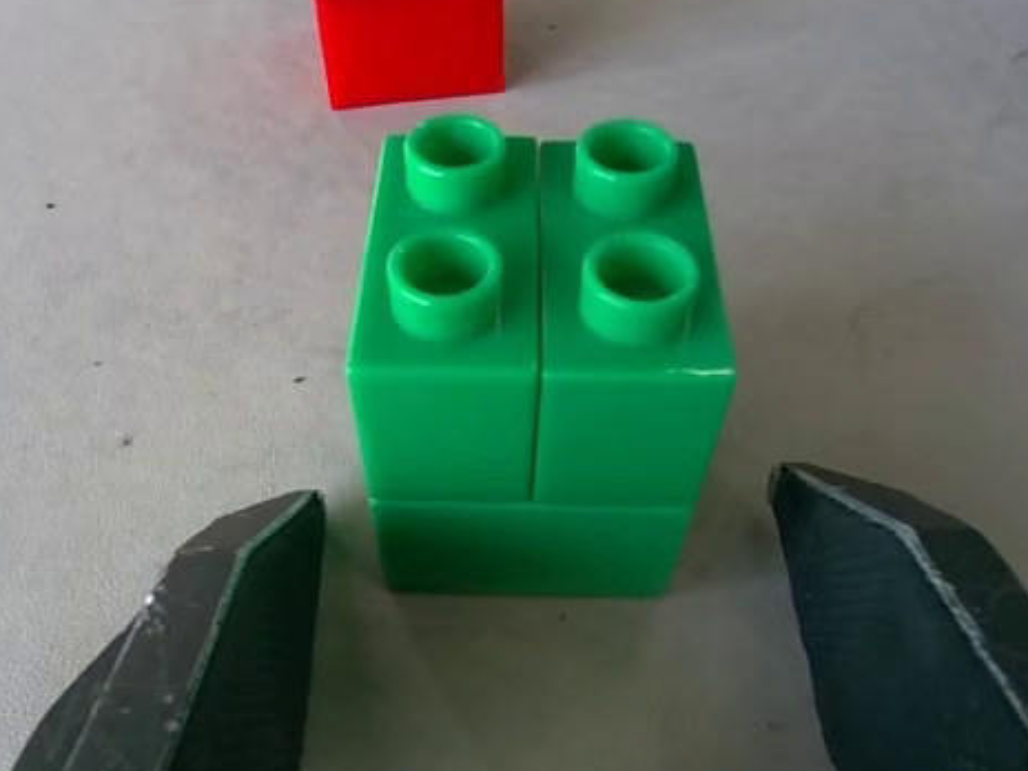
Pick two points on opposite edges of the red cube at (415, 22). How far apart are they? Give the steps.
Actual span ≈ 3.0 cm
Edge pixels: (317, 22), (504, 22)
Apparent span = 504 - 317 = 187 px
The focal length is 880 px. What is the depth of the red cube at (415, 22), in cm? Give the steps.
Depth = focal length × actual span / apparent span = 880 × 3.0 / 187 = 14.1 cm
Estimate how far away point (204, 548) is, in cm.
7.7
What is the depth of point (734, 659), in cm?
9.5
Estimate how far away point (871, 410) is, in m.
0.11
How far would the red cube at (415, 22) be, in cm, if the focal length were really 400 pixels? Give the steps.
Depth = focal length × actual span / apparent span = 400 × 3.0 / 187 = 6.4 cm
